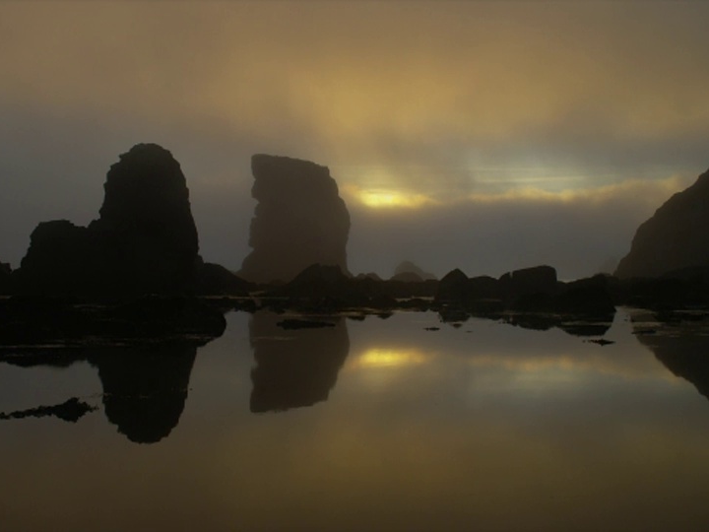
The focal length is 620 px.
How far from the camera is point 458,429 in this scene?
52.6 feet

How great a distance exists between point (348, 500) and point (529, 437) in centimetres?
628

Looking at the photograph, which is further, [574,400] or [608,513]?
[574,400]

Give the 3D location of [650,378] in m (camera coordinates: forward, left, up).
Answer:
(23.89, -11.16, -4.27)

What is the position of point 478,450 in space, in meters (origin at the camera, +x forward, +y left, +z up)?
(13.89, -2.73, -4.09)

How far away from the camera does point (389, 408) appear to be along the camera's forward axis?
18613 millimetres

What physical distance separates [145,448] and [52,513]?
380 centimetres

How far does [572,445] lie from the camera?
14.5 m

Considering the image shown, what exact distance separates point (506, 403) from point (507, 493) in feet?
29.0

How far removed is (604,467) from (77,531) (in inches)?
387

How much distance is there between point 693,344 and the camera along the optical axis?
35081mm

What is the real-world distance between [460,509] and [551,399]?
10.9m

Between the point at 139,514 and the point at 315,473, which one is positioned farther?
the point at 315,473

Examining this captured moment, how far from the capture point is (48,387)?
68.2ft

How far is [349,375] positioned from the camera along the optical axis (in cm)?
2552

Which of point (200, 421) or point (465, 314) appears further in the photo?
point (465, 314)

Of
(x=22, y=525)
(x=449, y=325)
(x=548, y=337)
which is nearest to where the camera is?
(x=22, y=525)

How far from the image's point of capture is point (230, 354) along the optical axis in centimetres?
3220

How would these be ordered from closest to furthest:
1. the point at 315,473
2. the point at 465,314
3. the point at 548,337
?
the point at 315,473 < the point at 548,337 < the point at 465,314

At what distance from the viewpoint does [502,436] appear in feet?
50.1

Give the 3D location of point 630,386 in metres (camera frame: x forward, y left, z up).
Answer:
(22.29, -9.72, -4.26)

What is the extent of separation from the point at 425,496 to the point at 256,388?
12181 mm

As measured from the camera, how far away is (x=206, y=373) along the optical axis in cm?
2513
